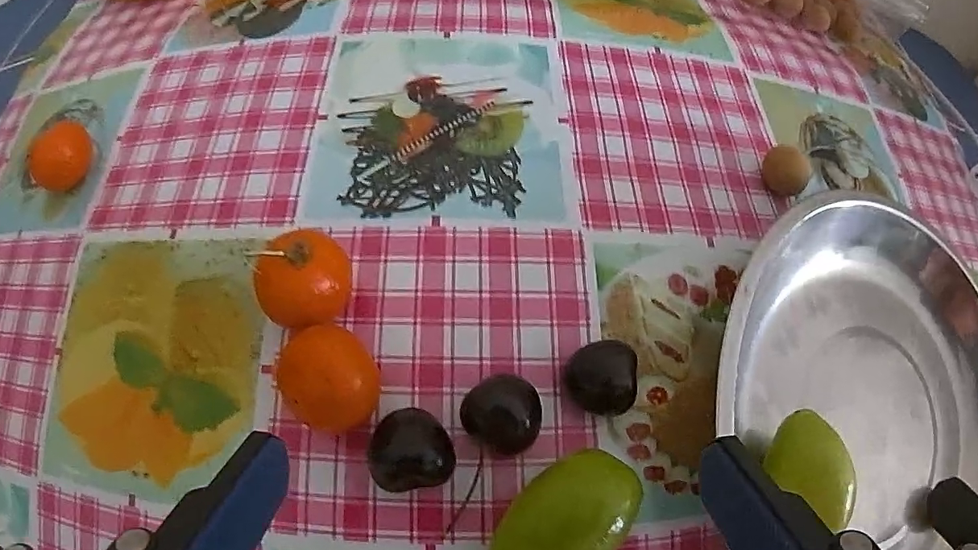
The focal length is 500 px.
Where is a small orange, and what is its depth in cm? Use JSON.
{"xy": [326, 372], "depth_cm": 14.8}
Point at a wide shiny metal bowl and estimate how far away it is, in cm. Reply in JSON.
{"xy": [859, 321], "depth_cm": 20.4}
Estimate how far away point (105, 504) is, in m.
0.15
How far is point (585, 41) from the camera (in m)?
0.26
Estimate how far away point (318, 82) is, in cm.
23.4
